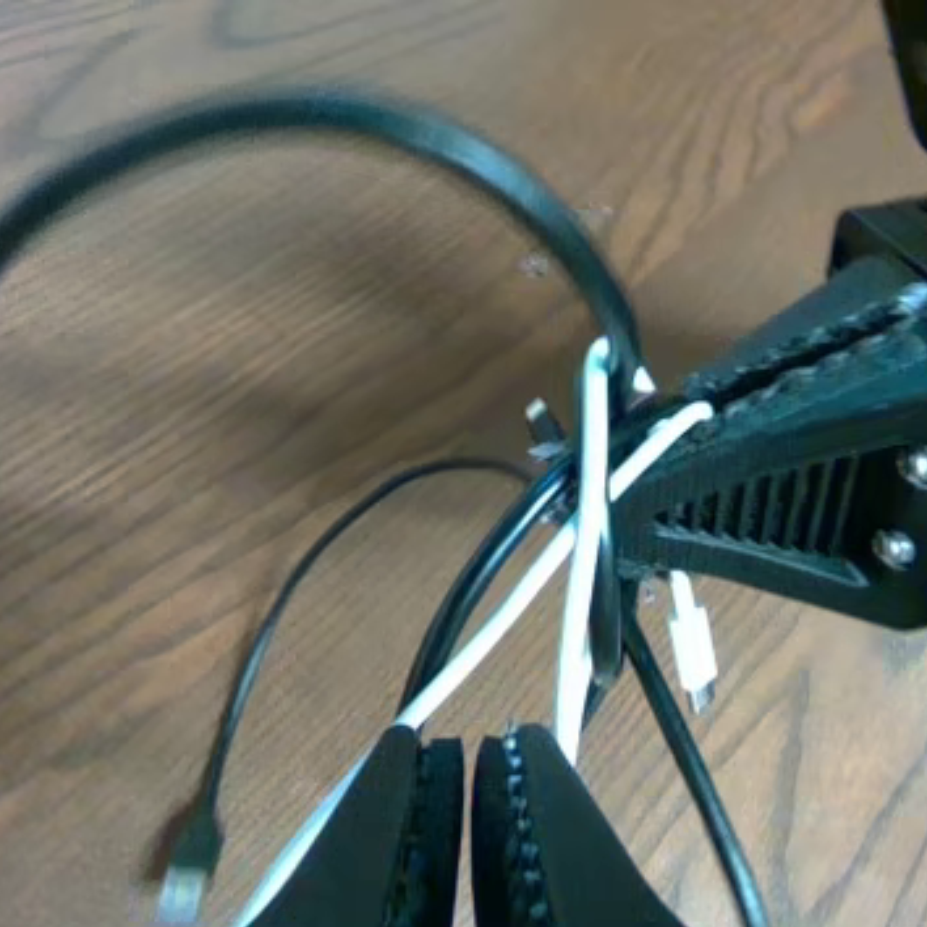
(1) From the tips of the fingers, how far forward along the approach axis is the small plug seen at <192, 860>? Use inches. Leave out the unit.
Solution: 4.8
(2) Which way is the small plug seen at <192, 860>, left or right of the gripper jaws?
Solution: left
